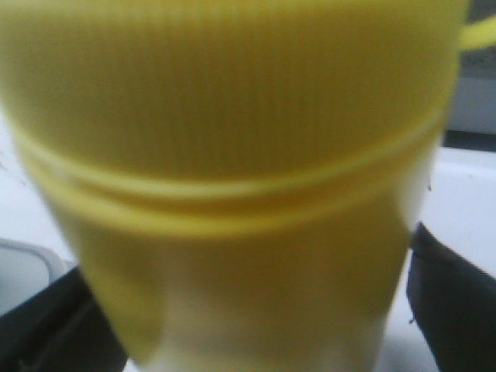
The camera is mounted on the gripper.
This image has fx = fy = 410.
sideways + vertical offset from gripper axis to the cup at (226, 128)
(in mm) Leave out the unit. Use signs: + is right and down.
(-15, -28)
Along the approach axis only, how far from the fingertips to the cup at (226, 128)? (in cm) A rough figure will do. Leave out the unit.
5
